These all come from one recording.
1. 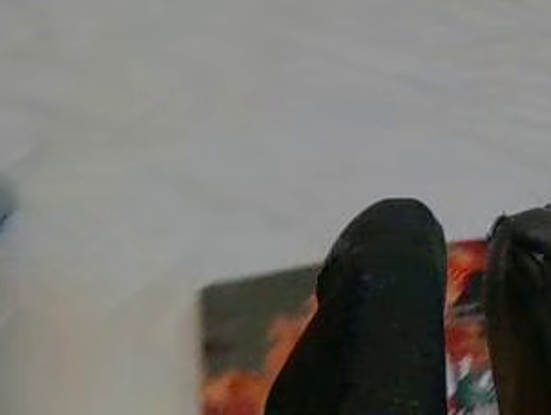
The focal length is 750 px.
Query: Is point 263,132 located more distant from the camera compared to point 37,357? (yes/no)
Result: Yes.
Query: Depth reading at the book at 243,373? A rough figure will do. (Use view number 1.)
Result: The image puts the book at 243,373 at a depth of 30 cm.
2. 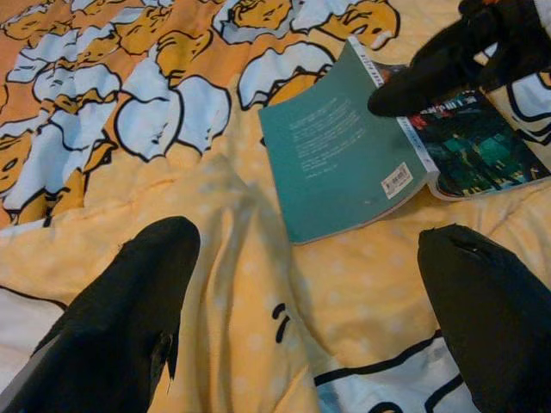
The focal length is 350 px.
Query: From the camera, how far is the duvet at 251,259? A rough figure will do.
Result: The duvet at 251,259 sits 26 cm from the camera.
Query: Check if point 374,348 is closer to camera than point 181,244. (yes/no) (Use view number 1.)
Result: Yes.
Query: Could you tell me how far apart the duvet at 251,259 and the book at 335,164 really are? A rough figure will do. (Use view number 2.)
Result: The duvet at 251,259 and the book at 335,164 are 15 cm apart.
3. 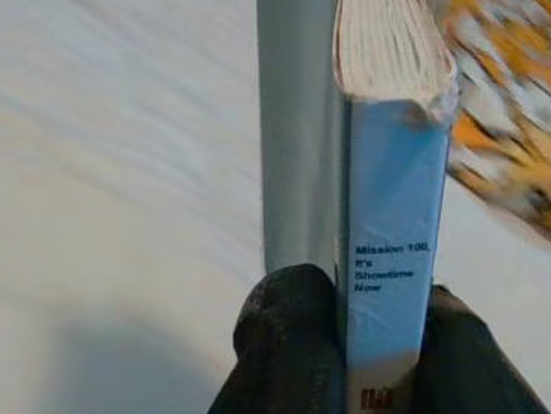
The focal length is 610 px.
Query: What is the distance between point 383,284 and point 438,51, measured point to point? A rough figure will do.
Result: A straight line from point 383,284 to point 438,51 would be 3 cm long.
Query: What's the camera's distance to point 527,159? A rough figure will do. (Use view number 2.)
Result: The range from the camera to point 527,159 is 31 cm.
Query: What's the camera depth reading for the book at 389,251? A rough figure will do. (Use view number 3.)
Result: The book at 389,251 appears at a camera distance of 7 cm.
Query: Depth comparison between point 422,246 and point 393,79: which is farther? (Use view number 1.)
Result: Seen from the camera, of point 422,246 and point 393,79 the further one is point 393,79.
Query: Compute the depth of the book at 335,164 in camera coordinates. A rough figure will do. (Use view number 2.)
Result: As far as I can tell, the book at 335,164 is 36 cm from the camera.
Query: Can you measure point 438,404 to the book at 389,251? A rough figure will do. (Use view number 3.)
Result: distance from point 438,404 to the book at 389,251 is roughly 2 cm
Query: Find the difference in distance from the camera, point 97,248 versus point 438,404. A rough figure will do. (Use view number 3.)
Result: Point 97,248 is more remote from the camera than point 438,404 by 30 cm.
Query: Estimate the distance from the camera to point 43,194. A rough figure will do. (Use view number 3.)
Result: Relative to the camera, point 43,194 sits at a depth of 37 cm.
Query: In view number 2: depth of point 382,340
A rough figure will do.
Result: Looking through the camera, point 382,340 is about 27 cm away.
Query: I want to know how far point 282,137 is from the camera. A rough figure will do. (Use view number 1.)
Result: Relative to the camera, point 282,137 sits at a depth of 43 cm.
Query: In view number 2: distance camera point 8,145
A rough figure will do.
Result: The camera depth at point 8,145 is 52 cm.
